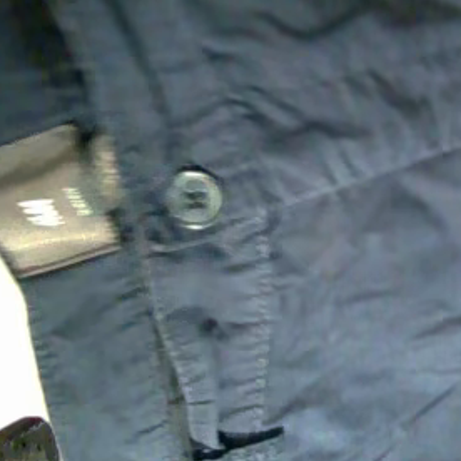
In the real world, how wide is the button at pixel (196, 197)? 0.7 inches
Work out how far the tag at pixel (44, 199) is from the camera's viewpoint. 6.2 inches
